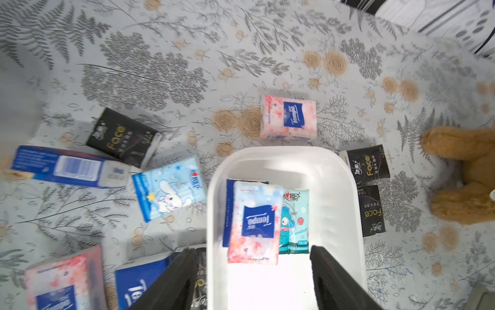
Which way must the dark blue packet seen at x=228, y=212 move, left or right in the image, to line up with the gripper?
right
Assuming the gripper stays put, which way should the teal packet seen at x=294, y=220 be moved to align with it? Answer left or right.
left
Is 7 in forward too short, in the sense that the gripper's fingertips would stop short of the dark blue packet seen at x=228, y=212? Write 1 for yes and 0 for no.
0
